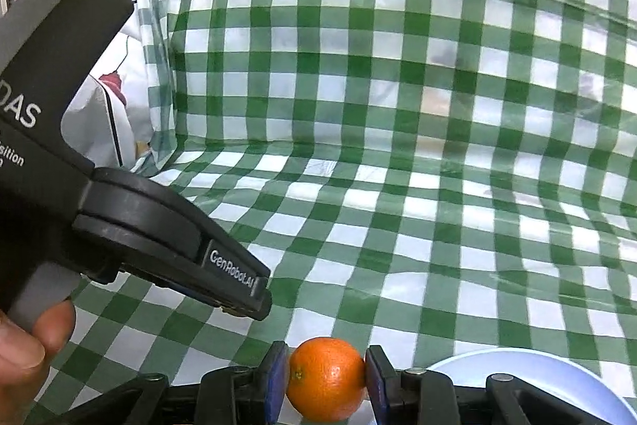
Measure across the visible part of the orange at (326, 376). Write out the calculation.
Real span ≈ 3.1 cm
Endpoints: (326, 337), (326, 422)
Apparent span = 422 - 337 = 85 px
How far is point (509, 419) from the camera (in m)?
0.069
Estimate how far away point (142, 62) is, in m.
0.414
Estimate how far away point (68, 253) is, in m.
0.101
